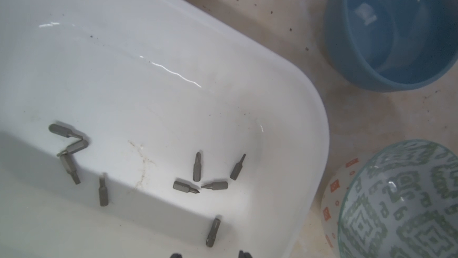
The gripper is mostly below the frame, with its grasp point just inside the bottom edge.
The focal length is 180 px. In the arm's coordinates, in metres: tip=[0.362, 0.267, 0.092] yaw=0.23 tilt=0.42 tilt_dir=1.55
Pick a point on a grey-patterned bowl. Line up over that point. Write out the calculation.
Grey-patterned bowl: at (402, 237)
Spot straight below the gripper: (208, 205)
Offset right in the picture ~ 0.185 m
Offset up in the picture ~ -0.027 m
Picture right, in the arm's axes = (cos(yaw), sin(yaw)) = (cos(0.23), sin(0.23)) = (0.974, 0.228)
Picture up, in the arm's axes = (-sin(yaw), cos(yaw)) = (-0.228, 0.974)
Move = offset right * picture right + offset up * picture up = 0.185 * (0.974, 0.228) + (-0.027) * (-0.228, 0.974) = (0.186, 0.016) m
Goal = tip + move = (0.362, 0.267) + (0.186, 0.016) = (0.548, 0.283) m
Length of the move = sqrt(0.186**2 + 0.016**2) = 0.187 m
Already lined up (within 0.02 m)? 0.187 >= 0.02, so no
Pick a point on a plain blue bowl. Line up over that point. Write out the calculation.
Plain blue bowl: at (395, 32)
Spot straight below the gripper: (208, 205)
Offset right in the picture ~ 0.183 m
Offset up in the picture ~ 0.157 m
Picture right, in the arm's axes = (cos(yaw), sin(yaw)) = (cos(0.23), sin(0.23)) = (0.974, 0.228)
Picture up, in the arm's axes = (-sin(yaw), cos(yaw)) = (-0.228, 0.974)
Move = offset right * picture right + offset up * picture up = 0.183 * (0.974, 0.228) + 0.157 * (-0.228, 0.974) = (0.142, 0.195) m
Goal = tip + move = (0.362, 0.267) + (0.142, 0.195) = (0.504, 0.462) m
Length of the move = sqrt(0.142**2 + 0.195**2) = 0.241 m
Already lined up (within 0.02 m)? 0.241 >= 0.02, so no
